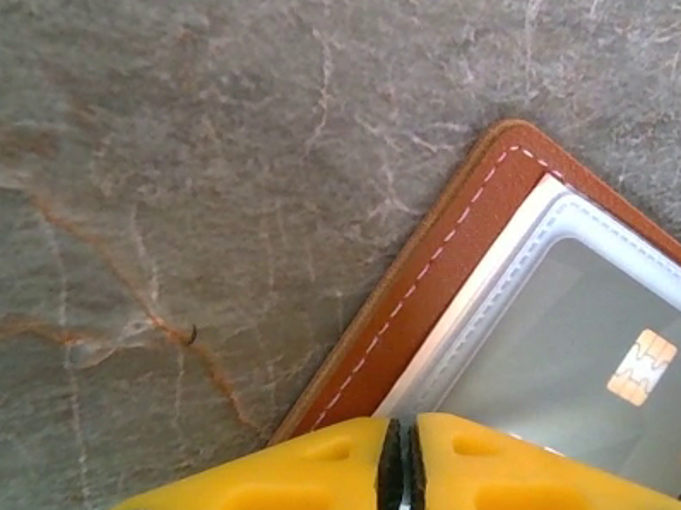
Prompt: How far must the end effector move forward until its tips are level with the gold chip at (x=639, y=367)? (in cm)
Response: 1.2 cm.

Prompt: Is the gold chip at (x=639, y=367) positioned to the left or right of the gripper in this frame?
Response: Right.

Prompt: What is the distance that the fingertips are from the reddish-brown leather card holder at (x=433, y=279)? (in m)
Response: 0.025 m.

